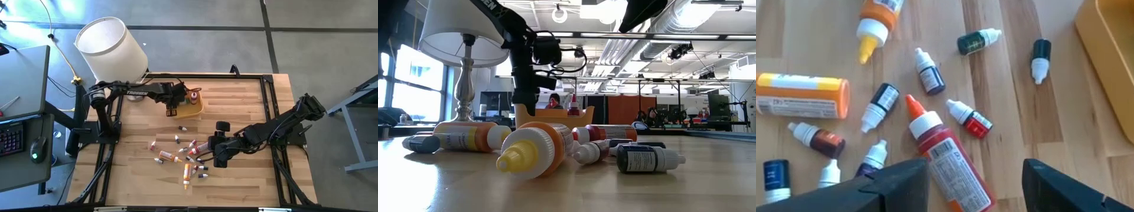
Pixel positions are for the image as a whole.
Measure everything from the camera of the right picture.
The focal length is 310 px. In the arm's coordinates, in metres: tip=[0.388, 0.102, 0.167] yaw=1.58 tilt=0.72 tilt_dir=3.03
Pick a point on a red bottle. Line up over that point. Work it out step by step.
Red bottle: pixel (947, 160)
Going straight down, the gripper lands at: (941, 207)
Offset right in the picture ≈ 0.001 m
Offset up in the picture ≈ 0.035 m
Picture right, in the arm's axes = (cos(yaw), sin(yaw)) = (cos(1.58), sin(1.58)) = (-0.009, 1.000)
Picture up, in the arm's axes = (-sin(yaw), cos(yaw)) = (-1.000, -0.009)
Move = offset right · picture right + offset up · picture up = 0.001 · (-0.009, 1.000) + 0.035 · (-1.000, -0.009) = (-0.035, 0.001) m
Target = tip + move = (0.388, 0.102) + (-0.035, 0.001) = (0.353, 0.103) m
Length of the move = √((-0.035)² + 0.001²) = 0.035 m
Lined up to begin with (within 0.02 m)? 0.035 ≥ 0.02, so no
